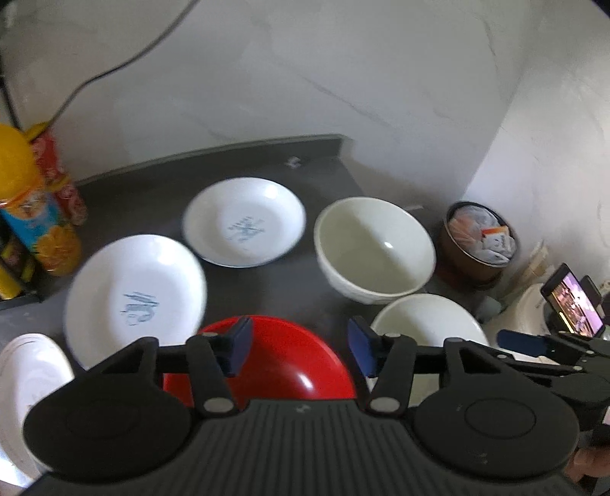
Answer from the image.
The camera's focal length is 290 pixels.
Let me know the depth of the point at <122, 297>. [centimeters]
roughly 32.6 centimeters
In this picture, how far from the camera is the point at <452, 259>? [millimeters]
roughly 662 millimeters
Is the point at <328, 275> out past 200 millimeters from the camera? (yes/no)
yes
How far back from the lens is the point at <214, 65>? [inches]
roughly 13.8 inches
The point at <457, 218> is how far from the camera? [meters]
roughly 0.691 meters
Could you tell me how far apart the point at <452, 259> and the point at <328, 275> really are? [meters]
roughly 0.495 meters
